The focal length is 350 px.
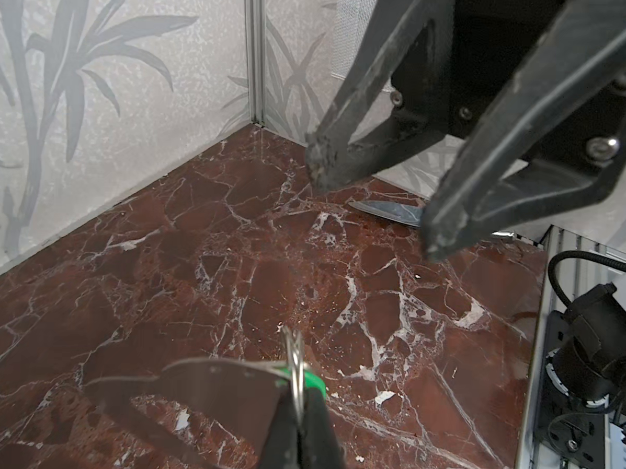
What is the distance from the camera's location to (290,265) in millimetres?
590

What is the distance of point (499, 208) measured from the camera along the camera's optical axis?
96 millimetres

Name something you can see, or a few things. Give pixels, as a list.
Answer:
- flat grey keyring plate (222, 384)

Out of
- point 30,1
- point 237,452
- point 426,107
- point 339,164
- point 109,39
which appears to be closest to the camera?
point 339,164

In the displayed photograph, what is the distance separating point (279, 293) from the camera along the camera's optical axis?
0.549 m

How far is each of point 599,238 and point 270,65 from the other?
77.7cm

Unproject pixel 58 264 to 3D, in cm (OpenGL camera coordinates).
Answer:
(-40.2, -4.2, -54.9)

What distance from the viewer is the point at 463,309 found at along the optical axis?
55.9 cm

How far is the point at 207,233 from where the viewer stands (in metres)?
0.620

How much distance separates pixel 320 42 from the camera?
752 mm

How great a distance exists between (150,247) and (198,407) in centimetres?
26.8

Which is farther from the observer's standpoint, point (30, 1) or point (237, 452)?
point (30, 1)

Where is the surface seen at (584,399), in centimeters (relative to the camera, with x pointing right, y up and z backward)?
(33.2, -18.8, -45.8)

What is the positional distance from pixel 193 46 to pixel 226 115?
0.609 ft

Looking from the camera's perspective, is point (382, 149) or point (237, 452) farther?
point (237, 452)

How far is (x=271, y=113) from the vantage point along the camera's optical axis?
936 millimetres

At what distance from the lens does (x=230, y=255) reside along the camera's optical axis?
1.936 feet

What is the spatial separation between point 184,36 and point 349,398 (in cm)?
67.4
